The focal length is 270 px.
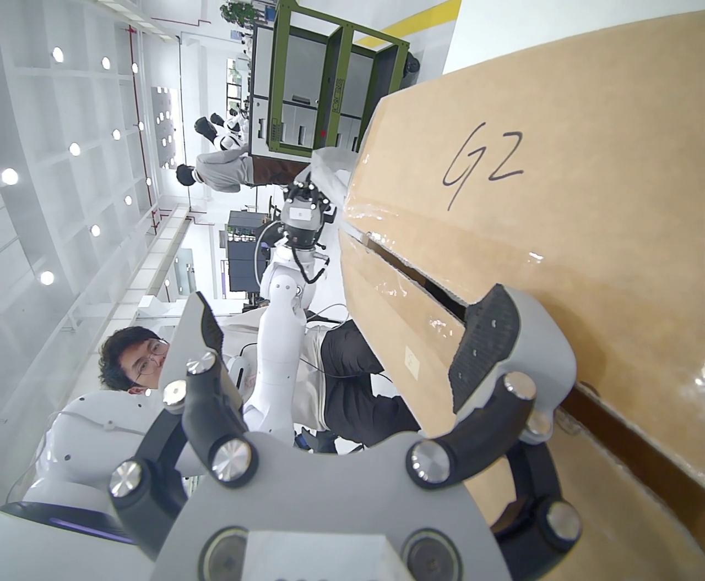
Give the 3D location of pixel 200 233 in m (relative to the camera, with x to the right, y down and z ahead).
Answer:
(-3.024, -1.072, 5.676)

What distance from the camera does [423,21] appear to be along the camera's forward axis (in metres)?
1.315

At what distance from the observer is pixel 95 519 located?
0.814 ft

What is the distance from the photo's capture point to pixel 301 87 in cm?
160.8

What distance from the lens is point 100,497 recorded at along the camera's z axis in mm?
281

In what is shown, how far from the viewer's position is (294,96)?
5.364ft

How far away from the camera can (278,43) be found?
4.059 ft

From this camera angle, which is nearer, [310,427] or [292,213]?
[292,213]

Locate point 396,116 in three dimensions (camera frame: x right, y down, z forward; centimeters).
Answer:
(4.5, -13.2, 20.3)

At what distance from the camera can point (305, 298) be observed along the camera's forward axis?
52.2cm

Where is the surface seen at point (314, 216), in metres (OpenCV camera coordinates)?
(-0.045, -0.116, 0.460)

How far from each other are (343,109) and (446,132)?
1.836 m

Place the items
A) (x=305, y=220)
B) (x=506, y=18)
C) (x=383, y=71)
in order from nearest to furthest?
(x=506, y=18)
(x=305, y=220)
(x=383, y=71)

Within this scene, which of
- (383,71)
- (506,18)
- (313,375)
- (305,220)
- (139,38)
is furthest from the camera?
(139,38)

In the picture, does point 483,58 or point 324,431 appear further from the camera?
point 324,431

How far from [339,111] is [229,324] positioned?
4.125 ft

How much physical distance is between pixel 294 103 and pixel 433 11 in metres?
0.921

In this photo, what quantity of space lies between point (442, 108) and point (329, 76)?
66.33 inches

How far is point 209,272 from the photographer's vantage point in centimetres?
595.9

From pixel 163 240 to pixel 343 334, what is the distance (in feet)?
20.630

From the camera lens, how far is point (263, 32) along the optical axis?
1.410 m

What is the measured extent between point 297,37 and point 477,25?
5.349 feet

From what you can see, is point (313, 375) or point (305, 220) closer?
point (305, 220)
